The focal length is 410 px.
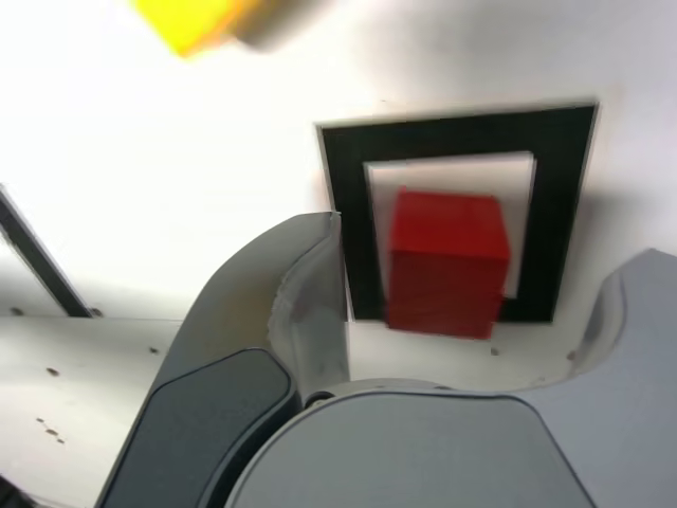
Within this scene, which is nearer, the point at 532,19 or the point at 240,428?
the point at 240,428

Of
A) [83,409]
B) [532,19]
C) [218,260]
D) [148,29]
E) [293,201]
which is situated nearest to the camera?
[532,19]

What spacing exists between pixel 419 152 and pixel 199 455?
130 mm

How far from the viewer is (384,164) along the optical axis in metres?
0.16

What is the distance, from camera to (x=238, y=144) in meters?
0.17

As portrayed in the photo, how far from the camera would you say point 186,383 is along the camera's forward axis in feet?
0.23

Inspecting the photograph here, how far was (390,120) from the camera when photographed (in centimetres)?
15.2

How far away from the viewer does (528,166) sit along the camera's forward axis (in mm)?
153

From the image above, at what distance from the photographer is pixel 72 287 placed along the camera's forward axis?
0.25 metres

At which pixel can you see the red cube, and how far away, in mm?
[444,259], 139 mm

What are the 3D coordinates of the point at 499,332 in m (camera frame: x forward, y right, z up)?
(0.207, 0.083, -0.039)

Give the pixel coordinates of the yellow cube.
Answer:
(196,21)

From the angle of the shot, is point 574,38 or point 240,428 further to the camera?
point 574,38

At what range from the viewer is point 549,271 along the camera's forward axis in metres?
0.18

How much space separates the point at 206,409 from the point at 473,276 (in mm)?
103

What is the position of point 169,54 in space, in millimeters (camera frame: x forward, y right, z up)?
(152, -61, 74)

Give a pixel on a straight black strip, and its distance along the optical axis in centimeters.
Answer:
(32, 255), 23.5 centimeters

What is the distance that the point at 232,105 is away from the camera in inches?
6.27

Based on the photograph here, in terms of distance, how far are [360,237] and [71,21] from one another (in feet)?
0.45

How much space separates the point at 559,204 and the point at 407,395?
132mm
